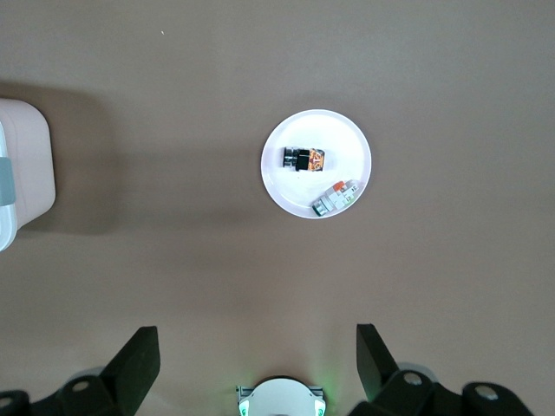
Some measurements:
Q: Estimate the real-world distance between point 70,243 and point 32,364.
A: 31.9 cm
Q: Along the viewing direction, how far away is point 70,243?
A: 63.2 cm
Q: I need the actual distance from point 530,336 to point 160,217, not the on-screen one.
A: 76.8 cm
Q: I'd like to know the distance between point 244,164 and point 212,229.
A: 13.6 cm
